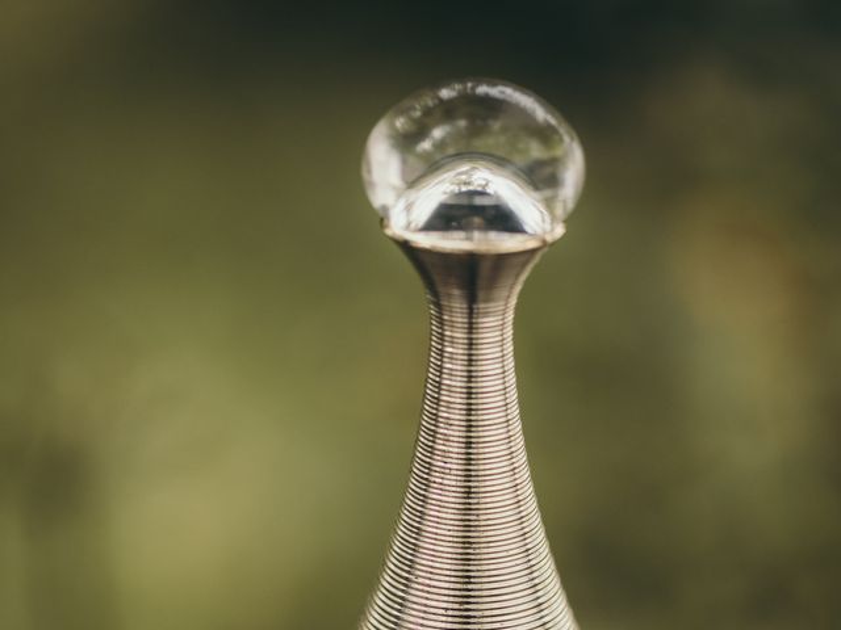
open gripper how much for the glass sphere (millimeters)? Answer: 25 mm.
